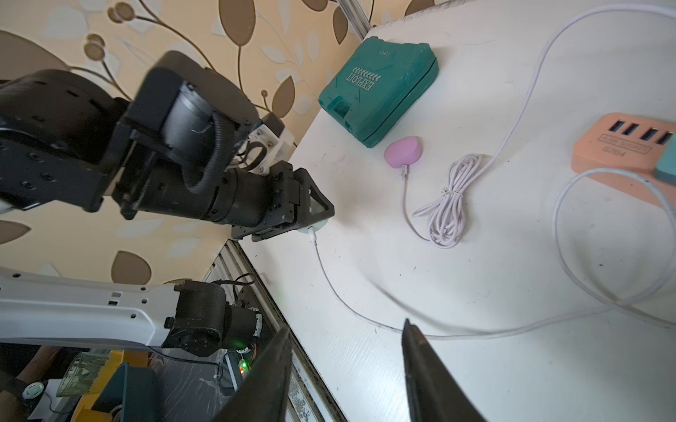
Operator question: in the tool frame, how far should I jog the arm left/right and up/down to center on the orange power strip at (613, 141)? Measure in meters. 0.236 meters to the right; 0.043 meters up
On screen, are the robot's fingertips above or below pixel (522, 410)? above
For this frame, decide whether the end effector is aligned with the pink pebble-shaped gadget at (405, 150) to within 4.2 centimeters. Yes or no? no
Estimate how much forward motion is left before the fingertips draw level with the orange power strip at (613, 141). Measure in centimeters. 14.9 centimeters
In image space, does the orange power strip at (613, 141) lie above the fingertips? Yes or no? yes
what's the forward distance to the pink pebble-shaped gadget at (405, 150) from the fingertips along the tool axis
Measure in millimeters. 313 millimeters
